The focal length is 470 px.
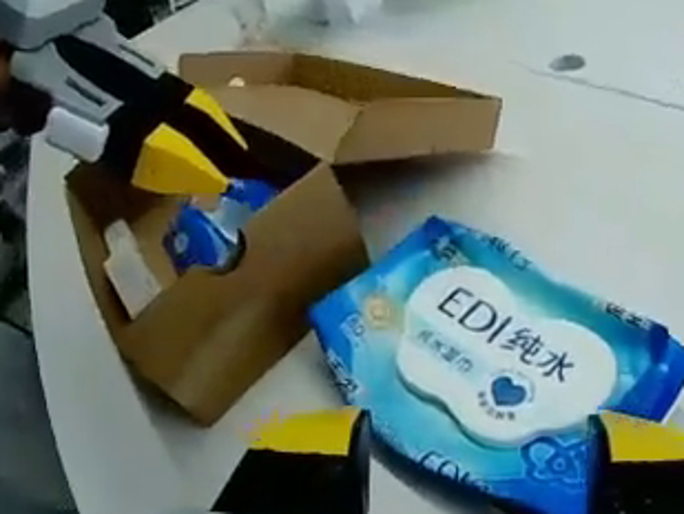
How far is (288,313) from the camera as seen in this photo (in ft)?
0.91

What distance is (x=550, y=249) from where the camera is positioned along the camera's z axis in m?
0.27

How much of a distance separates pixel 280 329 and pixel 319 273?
0.135 feet

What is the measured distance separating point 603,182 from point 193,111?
0.28 metres

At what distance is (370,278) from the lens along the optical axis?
245 mm

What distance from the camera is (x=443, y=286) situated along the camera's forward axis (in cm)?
23.7

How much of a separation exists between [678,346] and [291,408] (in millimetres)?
204

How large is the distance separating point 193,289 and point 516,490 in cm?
17.2

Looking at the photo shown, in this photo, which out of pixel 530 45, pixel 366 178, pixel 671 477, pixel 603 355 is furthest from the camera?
pixel 530 45

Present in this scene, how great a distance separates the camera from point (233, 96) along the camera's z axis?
0.44 metres

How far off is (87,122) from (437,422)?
206 millimetres

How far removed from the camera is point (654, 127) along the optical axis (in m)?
0.31

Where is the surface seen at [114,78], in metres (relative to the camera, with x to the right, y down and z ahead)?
(-0.129, -0.087, 0.220)

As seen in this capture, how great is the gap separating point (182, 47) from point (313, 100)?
74.5 cm

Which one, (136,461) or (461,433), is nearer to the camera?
(461,433)

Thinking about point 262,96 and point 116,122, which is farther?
point 262,96

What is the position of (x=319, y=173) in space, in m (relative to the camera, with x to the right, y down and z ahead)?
(-0.013, -0.044, 0.253)

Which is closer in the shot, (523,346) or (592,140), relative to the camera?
(523,346)

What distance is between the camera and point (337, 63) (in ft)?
1.51

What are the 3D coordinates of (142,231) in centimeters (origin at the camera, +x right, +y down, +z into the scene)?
(-20.4, -1.9, 44.5)

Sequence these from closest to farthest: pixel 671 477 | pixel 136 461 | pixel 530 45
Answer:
pixel 671 477 → pixel 136 461 → pixel 530 45

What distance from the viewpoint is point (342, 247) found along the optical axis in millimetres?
282

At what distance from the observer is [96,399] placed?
31.6 cm
